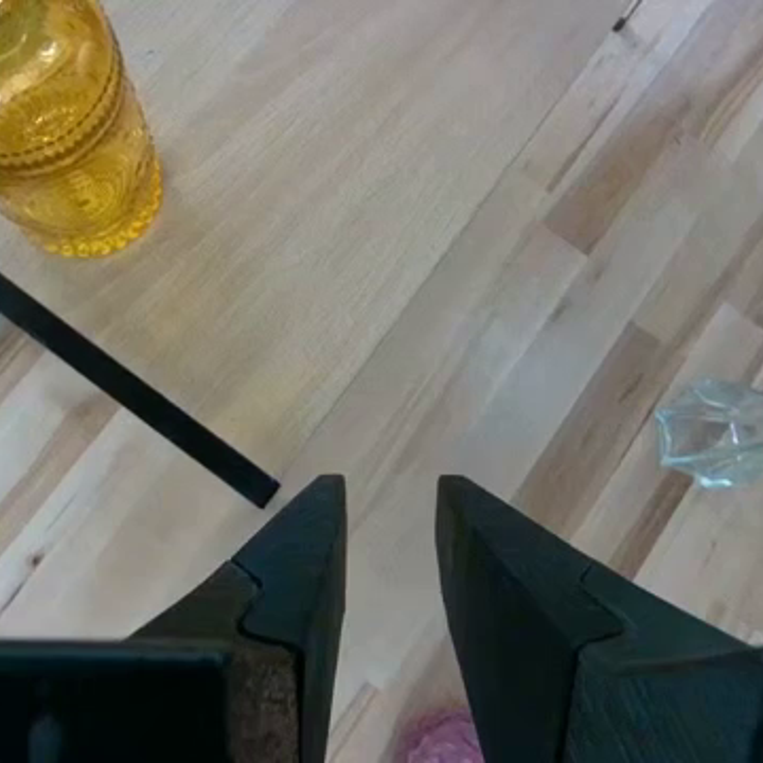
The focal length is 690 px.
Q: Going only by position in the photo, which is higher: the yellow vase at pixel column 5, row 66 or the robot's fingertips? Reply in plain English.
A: In the photo, the yellow vase at pixel column 5, row 66 appears higher than the robot's fingertips.
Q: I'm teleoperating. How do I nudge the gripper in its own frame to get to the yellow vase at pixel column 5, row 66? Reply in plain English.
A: I can touch the yellow vase at pixel column 5, row 66 with my fingertips by moving 99 millimeters to the left, 74 millimeters up and 103 millimeters forward.
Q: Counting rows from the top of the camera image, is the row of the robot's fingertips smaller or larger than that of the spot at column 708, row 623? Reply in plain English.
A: The row number is smaller for the robot's fingertips.
